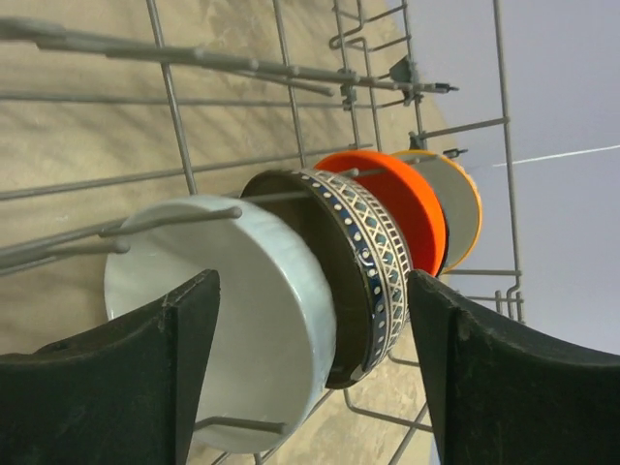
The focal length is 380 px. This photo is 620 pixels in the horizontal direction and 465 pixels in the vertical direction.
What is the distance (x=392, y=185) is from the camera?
232 mm

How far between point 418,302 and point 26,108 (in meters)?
0.20

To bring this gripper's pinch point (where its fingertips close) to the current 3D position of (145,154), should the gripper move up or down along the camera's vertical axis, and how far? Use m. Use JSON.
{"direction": "up", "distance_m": 0.067}

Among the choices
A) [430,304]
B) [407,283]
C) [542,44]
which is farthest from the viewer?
[542,44]

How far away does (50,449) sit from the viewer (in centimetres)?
6.1

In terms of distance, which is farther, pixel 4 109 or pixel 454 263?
pixel 454 263

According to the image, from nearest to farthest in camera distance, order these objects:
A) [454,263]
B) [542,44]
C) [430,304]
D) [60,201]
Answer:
[430,304]
[60,201]
[454,263]
[542,44]

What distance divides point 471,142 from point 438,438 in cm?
72.9

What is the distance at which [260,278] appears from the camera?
0.15 meters

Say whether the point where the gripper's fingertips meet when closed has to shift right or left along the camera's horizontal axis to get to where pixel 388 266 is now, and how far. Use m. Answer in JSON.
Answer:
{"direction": "right", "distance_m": 0.032}

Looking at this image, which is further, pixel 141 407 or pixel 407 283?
pixel 407 283

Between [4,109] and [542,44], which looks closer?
[4,109]

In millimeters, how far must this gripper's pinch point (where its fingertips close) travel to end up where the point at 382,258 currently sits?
31

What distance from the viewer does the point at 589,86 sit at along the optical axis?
58.3 cm

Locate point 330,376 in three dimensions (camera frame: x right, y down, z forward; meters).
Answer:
(0.007, 0.063, 0.174)

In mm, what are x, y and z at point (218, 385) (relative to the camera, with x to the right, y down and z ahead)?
(-44, 66, 170)

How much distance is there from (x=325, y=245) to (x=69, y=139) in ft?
0.49

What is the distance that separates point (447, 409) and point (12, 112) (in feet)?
0.74

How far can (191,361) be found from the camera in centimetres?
11.7

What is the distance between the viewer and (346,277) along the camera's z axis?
0.514ft

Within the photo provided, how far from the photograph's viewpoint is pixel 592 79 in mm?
572

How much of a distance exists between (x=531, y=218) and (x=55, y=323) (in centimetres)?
73.7

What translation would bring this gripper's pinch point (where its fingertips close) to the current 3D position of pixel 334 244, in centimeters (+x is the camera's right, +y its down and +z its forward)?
(0.9, -1.3, 0.9)

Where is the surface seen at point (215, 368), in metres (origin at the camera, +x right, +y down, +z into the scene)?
(-0.045, 0.058, 0.169)

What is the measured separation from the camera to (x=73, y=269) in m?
0.20

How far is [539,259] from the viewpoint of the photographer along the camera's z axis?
656 millimetres
